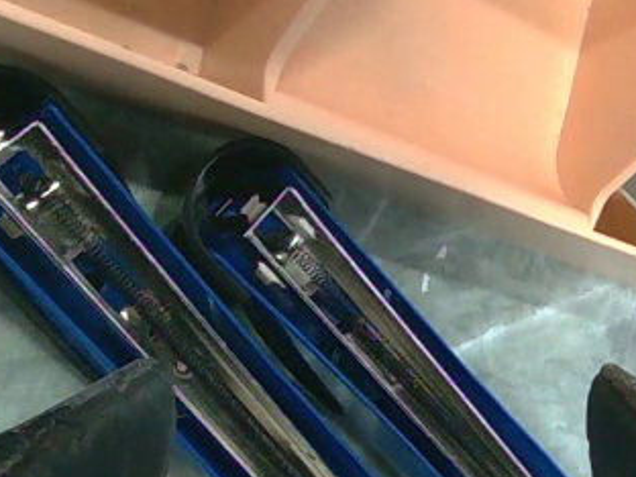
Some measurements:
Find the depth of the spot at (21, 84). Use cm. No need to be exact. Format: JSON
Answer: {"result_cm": 16}
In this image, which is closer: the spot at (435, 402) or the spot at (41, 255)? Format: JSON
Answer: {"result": "spot at (41, 255)"}
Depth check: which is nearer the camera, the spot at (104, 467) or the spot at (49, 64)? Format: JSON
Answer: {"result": "spot at (104, 467)"}
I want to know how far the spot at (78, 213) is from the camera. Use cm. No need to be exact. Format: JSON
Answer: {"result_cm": 16}
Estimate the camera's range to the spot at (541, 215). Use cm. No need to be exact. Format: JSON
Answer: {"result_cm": 18}
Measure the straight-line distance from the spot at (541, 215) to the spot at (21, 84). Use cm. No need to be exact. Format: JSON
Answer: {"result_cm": 10}
